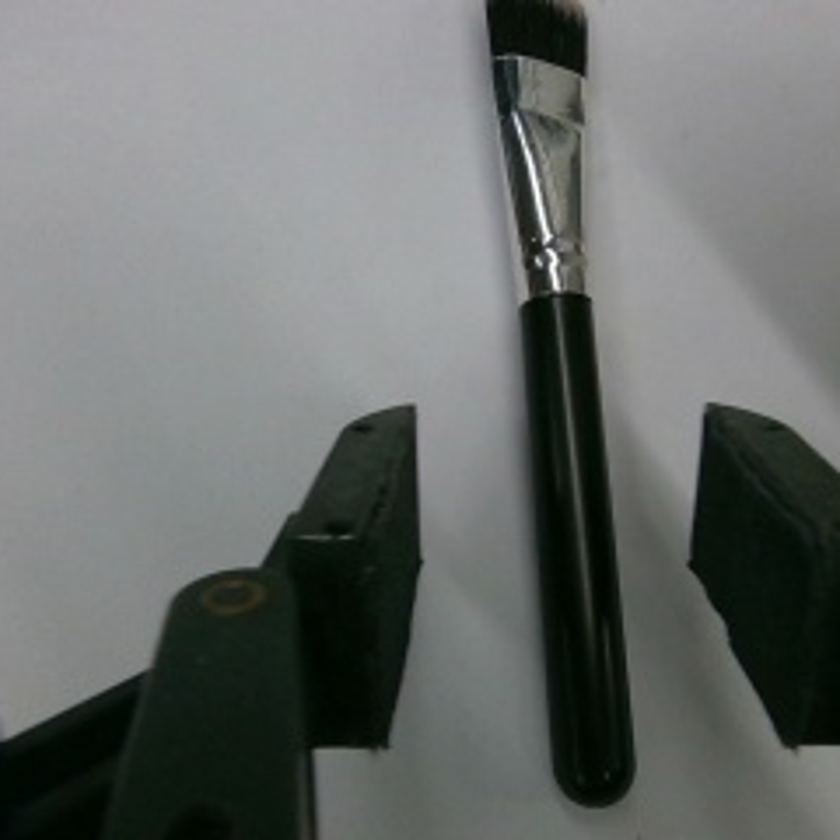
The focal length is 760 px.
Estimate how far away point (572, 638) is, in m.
0.109
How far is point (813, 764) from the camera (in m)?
0.113
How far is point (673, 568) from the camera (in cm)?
11.9
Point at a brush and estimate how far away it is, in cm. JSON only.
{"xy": [593, 607], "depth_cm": 11.0}
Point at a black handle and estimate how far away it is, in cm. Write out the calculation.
Position in the image: (586, 691)
Endpoints: (541, 552), (611, 547)
Size in the image = √((611 - 541)² + (552 - 547)²) = 70 px
True size ≈ 1.0 cm
Distance from the camera = focal length × true size / size in the image = 760 × 1.0 / 70 = 10.9 cm
